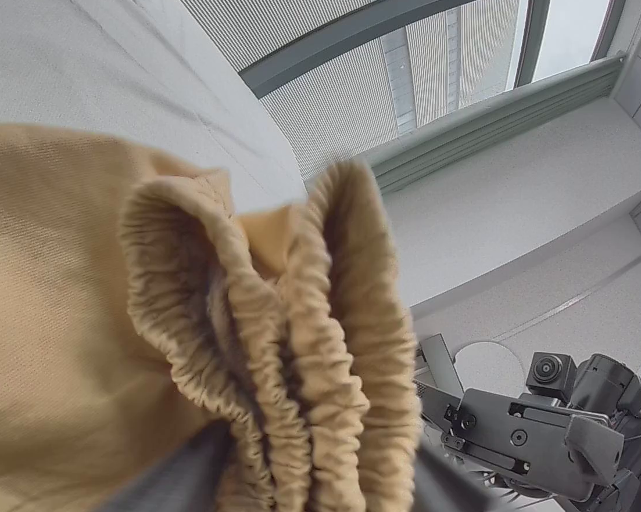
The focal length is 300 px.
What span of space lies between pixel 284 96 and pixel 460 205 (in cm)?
131.8

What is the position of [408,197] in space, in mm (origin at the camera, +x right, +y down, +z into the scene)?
(594, -394, 1973)

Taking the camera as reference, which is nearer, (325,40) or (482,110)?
(325,40)

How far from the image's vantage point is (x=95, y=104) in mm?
214

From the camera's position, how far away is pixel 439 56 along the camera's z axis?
4.182 feet

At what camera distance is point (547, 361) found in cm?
18.0

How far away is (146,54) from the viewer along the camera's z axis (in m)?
0.341

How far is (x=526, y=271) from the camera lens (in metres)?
2.146

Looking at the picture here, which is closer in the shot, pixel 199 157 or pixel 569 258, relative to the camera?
pixel 199 157

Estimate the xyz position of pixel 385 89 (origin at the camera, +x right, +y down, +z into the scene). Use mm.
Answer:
(329, -814, 1362)

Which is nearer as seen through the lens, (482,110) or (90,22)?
(90,22)

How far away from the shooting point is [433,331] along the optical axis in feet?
7.347

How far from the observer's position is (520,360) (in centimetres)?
210.0

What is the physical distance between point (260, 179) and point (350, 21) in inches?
36.75

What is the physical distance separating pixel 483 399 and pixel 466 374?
2.400m

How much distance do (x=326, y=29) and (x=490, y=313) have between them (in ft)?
7.162

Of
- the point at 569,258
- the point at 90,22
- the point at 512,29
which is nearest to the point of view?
the point at 90,22

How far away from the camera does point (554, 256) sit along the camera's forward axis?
2086 mm

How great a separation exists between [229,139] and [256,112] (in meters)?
0.507

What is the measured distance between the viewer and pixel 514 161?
184.6 centimetres

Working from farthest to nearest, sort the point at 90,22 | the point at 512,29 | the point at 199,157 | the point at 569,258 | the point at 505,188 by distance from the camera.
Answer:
the point at 569,258
the point at 505,188
the point at 512,29
the point at 199,157
the point at 90,22

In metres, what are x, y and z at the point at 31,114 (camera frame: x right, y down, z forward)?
(-0.203, -0.104, 0.145)

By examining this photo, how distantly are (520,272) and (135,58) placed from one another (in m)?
2.572
